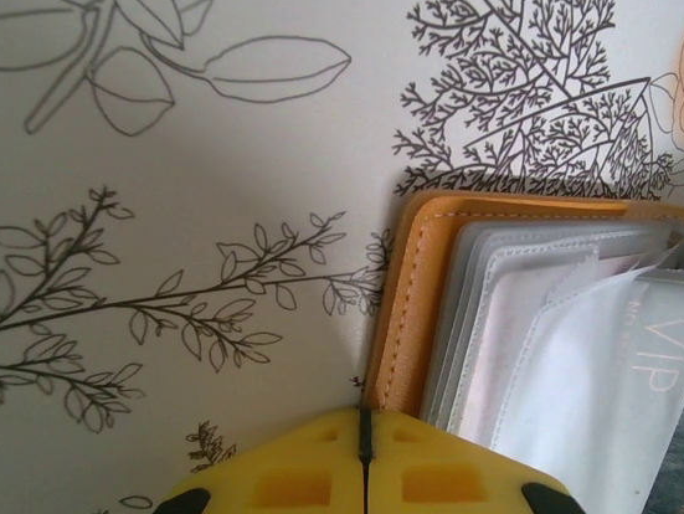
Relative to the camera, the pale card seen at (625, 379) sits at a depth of 10.9 centimetres.
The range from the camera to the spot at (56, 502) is 7.2 centimetres.
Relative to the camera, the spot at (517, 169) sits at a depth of 9.1 centimetres.
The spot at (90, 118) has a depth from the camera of 5.7 centimetres.
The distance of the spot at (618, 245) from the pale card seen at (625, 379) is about 3.6 centimetres.
